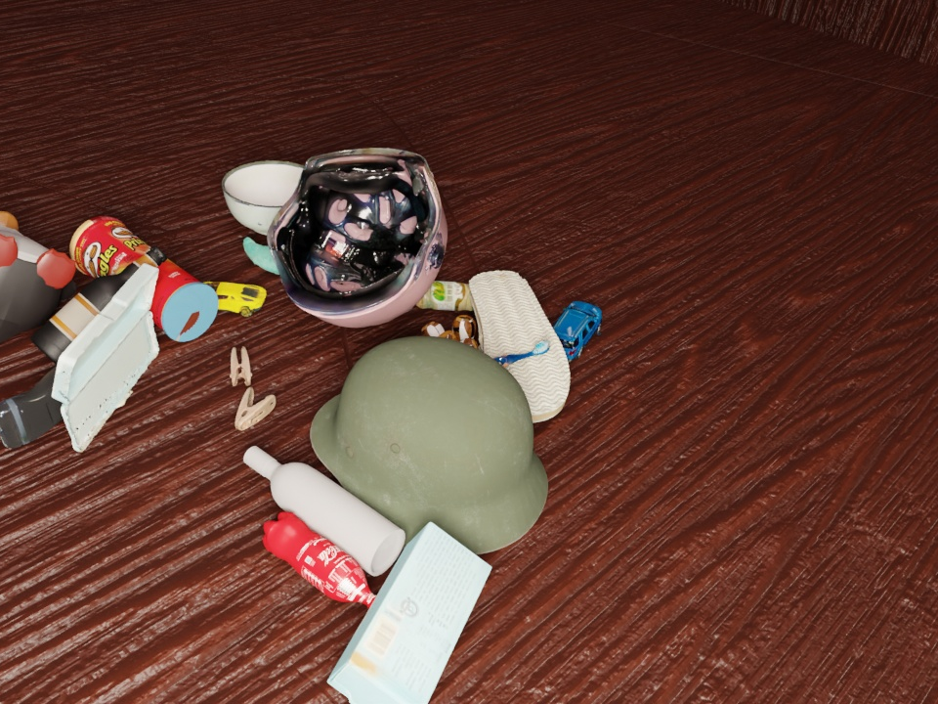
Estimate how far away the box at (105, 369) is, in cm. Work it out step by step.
Edges: (157, 272), (51, 397)
Actual span across the line of sight ≈ 18.3 cm
Span in the image = √((157 - 51)² + (397 - 272)²) = 164 px
Focal length ≈ 900 px
Depth = focal length × actual span / span in the image = 900 × 18.3 / 164 = 100.4 cm
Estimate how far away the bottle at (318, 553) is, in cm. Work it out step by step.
Edges: (266, 522), (373, 601)
Actual span across the line of sight ≈ 12.7 cm
Span in the image = √((373 - 266)² + (601 - 522)²) = 133 px
Depth = focal length × actual span / span in the image = 900 × 12.7 / 133 = 85.9 cm
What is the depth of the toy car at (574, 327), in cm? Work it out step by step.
Edges: (601, 309), (567, 357)
Actual span across the line of sight ≈ 7.8 cm
Span in the image = √((601 - 567)² + (357 - 309)²) = 59 px
Depth = focal length × actual span / span in the image = 900 × 7.8 / 59 = 119.0 cm
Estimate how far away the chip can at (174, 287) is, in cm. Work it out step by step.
Edges: (77, 228), (209, 327)
Actual span across the line of sight ≈ 21.6 cm
Span in the image = √((209 - 77)² + (327 - 228)²) = 165 px
Depth = focal length × actual span / span in the image = 900 × 21.6 / 165 = 117.8 cm
